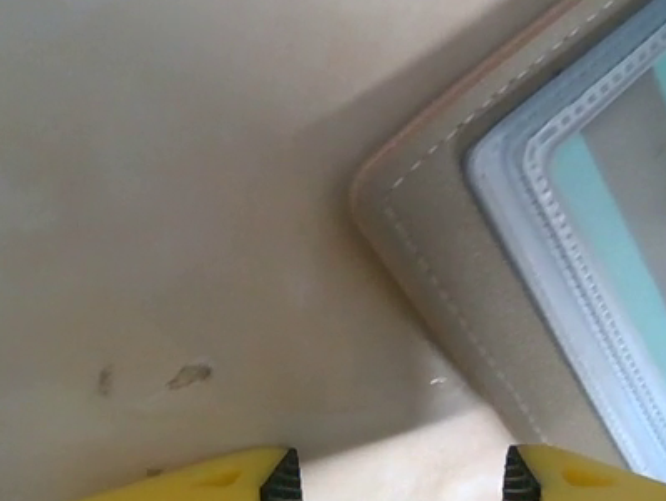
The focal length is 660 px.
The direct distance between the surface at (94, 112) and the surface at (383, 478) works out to 7cm.
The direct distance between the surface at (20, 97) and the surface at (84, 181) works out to 1cm.
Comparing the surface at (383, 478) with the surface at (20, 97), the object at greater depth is the surface at (383, 478).
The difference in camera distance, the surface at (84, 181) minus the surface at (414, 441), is -3cm.
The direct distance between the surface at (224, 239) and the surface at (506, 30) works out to 4cm.
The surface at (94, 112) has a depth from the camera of 7cm.
